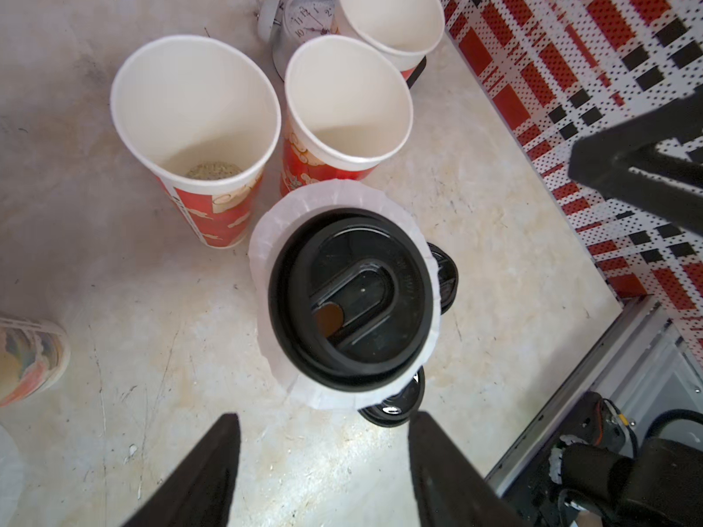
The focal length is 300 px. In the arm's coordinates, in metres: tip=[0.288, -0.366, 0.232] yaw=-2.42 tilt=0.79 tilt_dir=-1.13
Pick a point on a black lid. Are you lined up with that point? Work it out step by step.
Black lid: pixel (349, 284)
Where the gripper would land if lowered straight down: (295, 402)
Error right in the image ≈ 0.023 m
Error up in the image ≈ 0.052 m
Image right, in the arm's axes = (cos(yaw), sin(yaw)) = (cos(-2.42), sin(-2.42)) = (-0.751, -0.661)
Image up, in the arm's axes = (-sin(yaw), cos(yaw)) = (0.661, -0.751)
Move = error right × image right + error up × image up = 0.023 × (-0.751, -0.661) + 0.052 × (0.661, -0.751) = (0.017, -0.054) m
Target = tip + move = (0.288, -0.366) + (0.017, -0.054) = (0.305, -0.420) m
Distance to move = √(0.017² + (-0.054)²) = 0.057 m
Lined up (within 0.02 m)? 0.057 ≥ 0.02, so no
